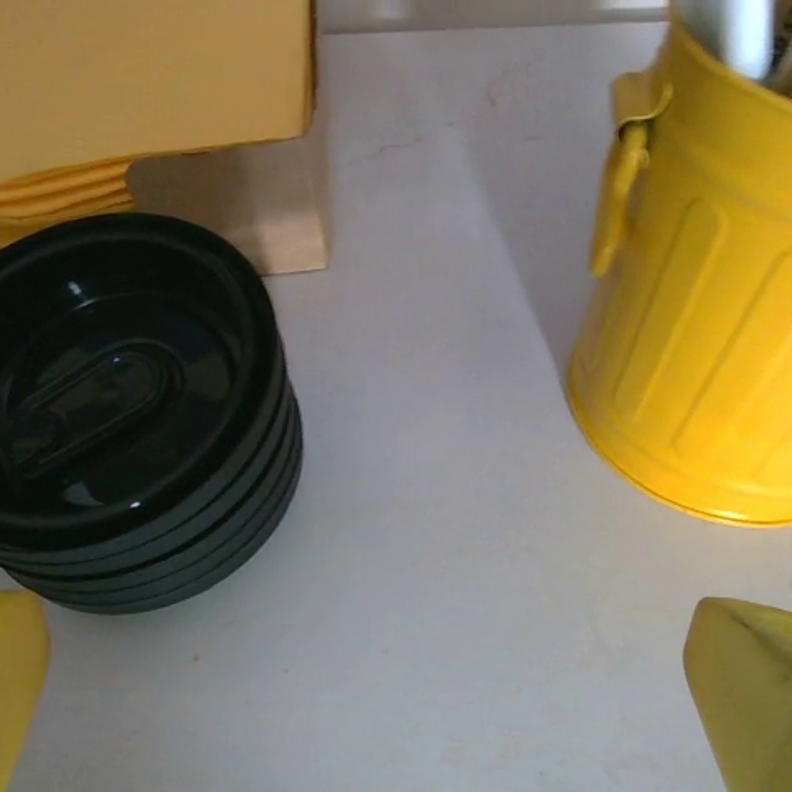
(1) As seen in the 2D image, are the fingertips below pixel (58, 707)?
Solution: no
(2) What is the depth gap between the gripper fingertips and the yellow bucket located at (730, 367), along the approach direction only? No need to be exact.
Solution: 0.06 m
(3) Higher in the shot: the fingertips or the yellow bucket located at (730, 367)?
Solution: the yellow bucket located at (730, 367)
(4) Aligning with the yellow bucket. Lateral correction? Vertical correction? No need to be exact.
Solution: right: 0.08 m, then up: 0.01 m
